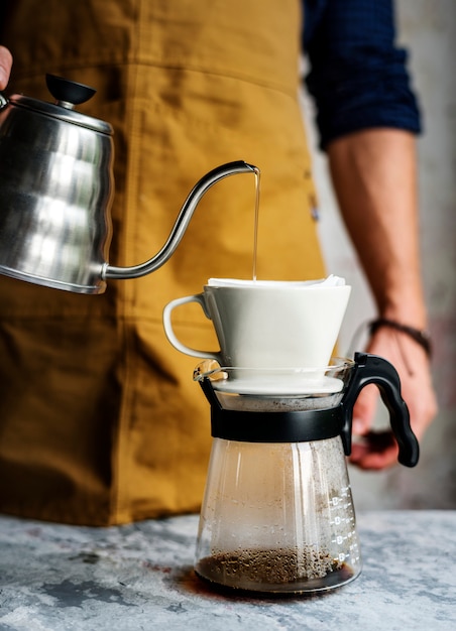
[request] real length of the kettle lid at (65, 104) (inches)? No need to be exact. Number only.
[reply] 3
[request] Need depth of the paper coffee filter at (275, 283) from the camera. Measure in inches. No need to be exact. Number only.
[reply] 39
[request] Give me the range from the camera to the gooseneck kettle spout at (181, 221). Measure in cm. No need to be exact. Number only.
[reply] 97
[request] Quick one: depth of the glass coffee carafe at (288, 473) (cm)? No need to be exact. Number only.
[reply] 98
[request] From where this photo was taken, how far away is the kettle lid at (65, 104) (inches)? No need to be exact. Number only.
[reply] 37
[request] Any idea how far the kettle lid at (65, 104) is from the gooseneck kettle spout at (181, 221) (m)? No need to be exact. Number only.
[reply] 0.13
